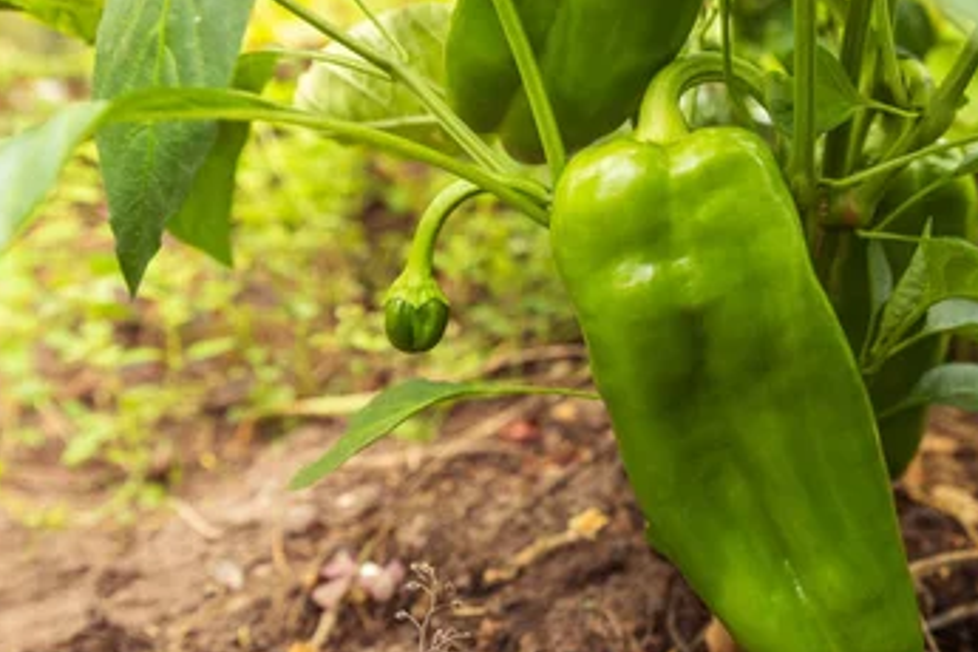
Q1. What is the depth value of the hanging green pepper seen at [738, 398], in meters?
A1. It's roughly 0.353 m from the lens.

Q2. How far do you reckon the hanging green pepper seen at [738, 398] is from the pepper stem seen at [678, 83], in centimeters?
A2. That's roughly 6.8 cm.

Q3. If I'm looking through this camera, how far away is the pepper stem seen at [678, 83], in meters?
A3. It's 0.358 m away.

